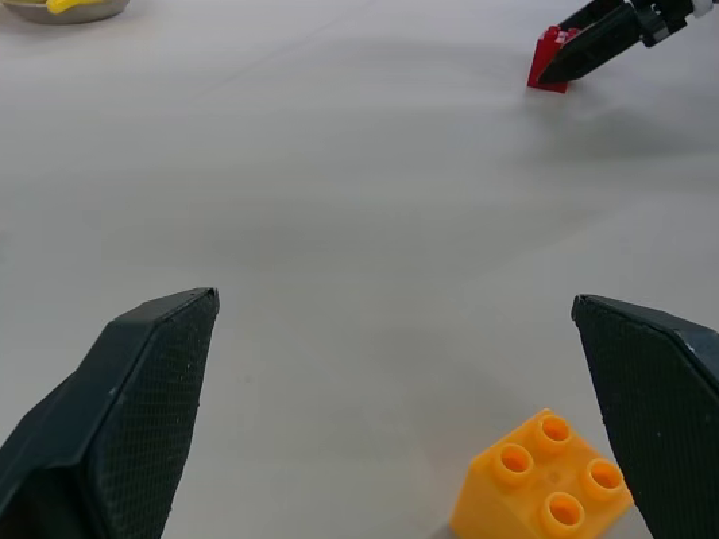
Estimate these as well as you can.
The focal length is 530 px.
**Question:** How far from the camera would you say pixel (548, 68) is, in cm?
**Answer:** 39.2 cm

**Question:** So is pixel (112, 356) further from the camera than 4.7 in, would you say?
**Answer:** No

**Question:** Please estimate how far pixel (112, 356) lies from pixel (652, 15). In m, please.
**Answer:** 0.398 m

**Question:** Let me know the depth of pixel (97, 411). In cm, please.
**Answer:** 6.0 cm

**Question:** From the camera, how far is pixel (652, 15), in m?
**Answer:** 0.346 m

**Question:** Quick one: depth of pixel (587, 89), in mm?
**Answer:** 418 mm

